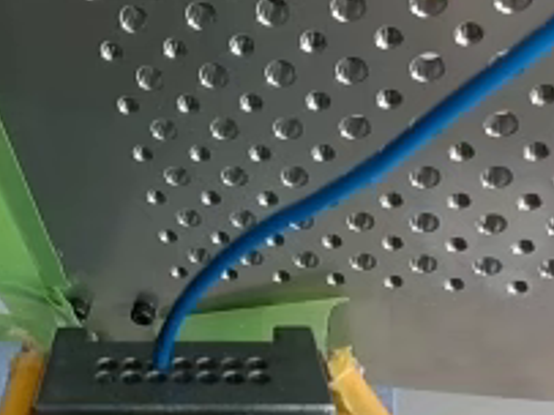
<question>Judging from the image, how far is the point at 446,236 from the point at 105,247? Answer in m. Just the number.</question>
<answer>0.13</answer>
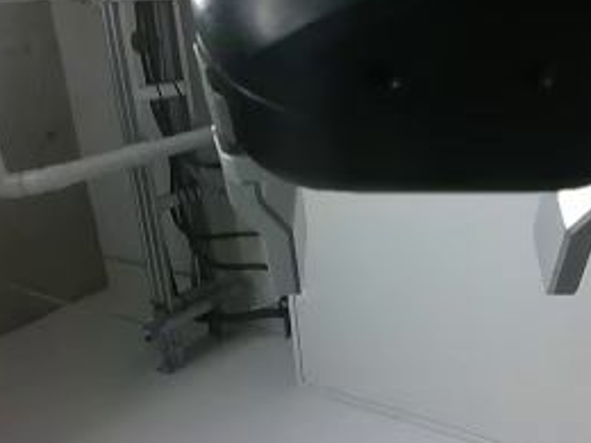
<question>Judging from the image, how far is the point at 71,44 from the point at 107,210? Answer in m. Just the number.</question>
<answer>0.60</answer>
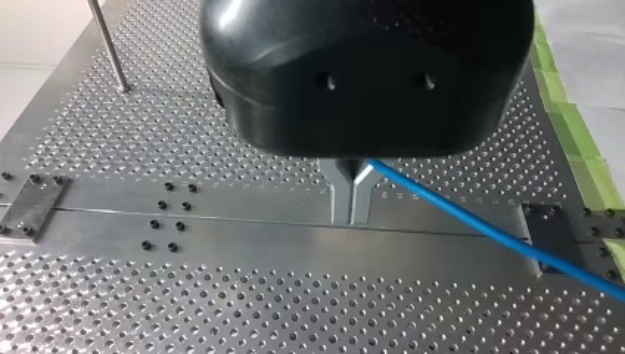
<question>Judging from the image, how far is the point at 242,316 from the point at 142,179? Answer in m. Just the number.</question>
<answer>0.24</answer>
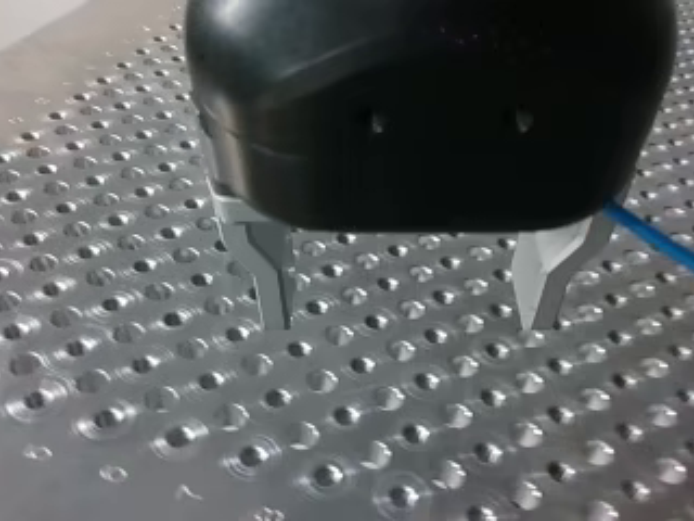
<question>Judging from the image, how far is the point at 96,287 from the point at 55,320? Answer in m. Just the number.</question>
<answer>0.02</answer>
